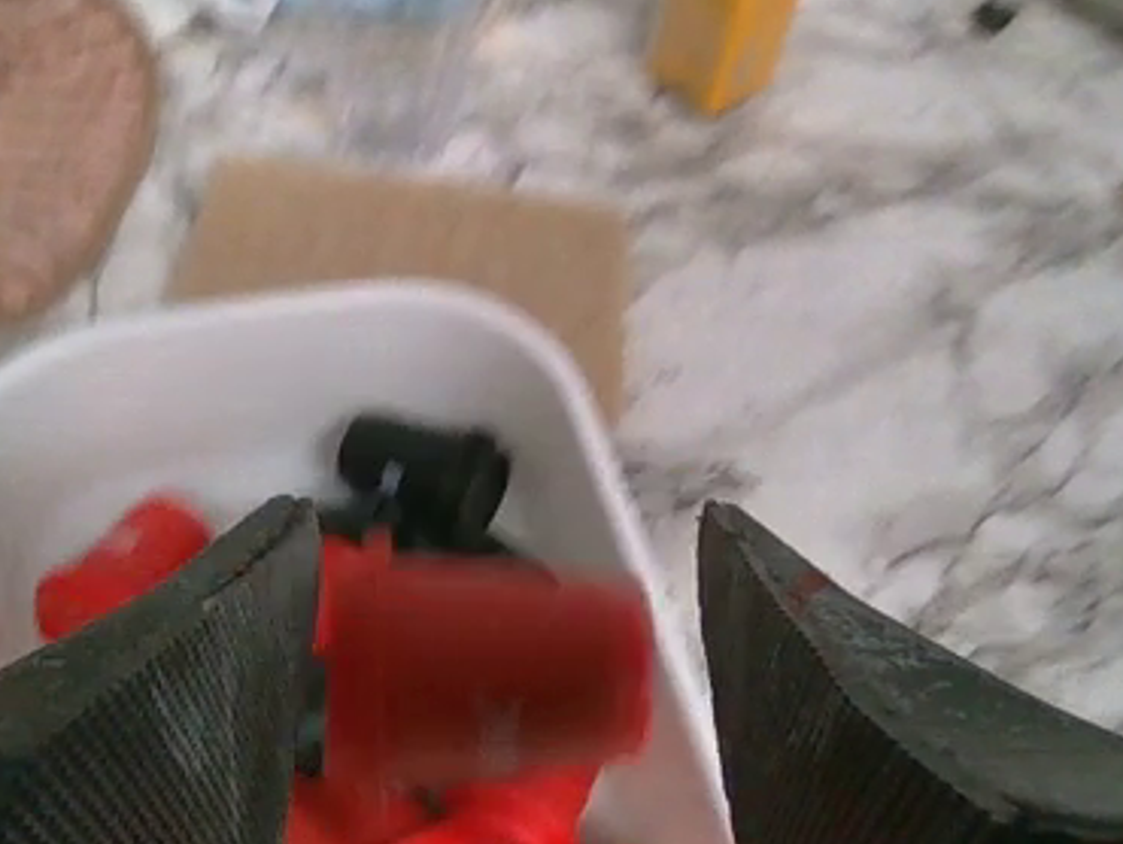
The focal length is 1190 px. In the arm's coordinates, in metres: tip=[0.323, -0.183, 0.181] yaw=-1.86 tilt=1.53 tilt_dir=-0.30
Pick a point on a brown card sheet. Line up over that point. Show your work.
Brown card sheet: at (286, 223)
Going straight down, the gripper lands at: (460, 573)
Offset right in the picture ≈ -0.054 m
Offset up in the picture ≈ 0.216 m
Picture right, in the arm's axes = (cos(yaw), sin(yaw)) = (cos(-1.86), sin(-1.86)) = (-0.285, -0.958)
Picture up, in the arm's axes = (-sin(yaw), cos(yaw)) = (0.958, -0.285)
Move = offset right × picture right + offset up × picture up = -0.054 × (-0.285, -0.958) + 0.216 × (0.958, -0.285) = (0.222, -0.010) m
Target = tip + move = (0.323, -0.183) + (0.222, -0.010) = (0.545, -0.193) m
Distance to move = √(0.222² + (-0.010)²) = 0.222 m
Lined up to begin with (within 0.02 m)? 0.222 ≥ 0.02, so no
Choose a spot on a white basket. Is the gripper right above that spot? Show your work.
White basket: at (220, 405)
Going straight down, the gripper lands at: (460, 573)
Offset right in the picture ≈ -0.060 m
Offset up in the picture ≈ 0.121 m
Picture right, in the arm's axes = (cos(yaw), sin(yaw)) = (cos(-1.86), sin(-1.86)) = (-0.285, -0.958)
Picture up, in the arm's axes = (-sin(yaw), cos(yaw)) = (0.958, -0.285)
Move = offset right × picture right + offset up × picture up = -0.060 × (-0.285, -0.958) + 0.121 × (0.958, -0.285) = (0.133, 0.023) m
Target = tip + move = (0.323, -0.183) + (0.133, 0.023) = (0.456, -0.160) m
Distance to move = √(0.133² + 0.023²) = 0.135 m
Lined up (within 0.02 m)? 0.135 ≥ 0.02, so no
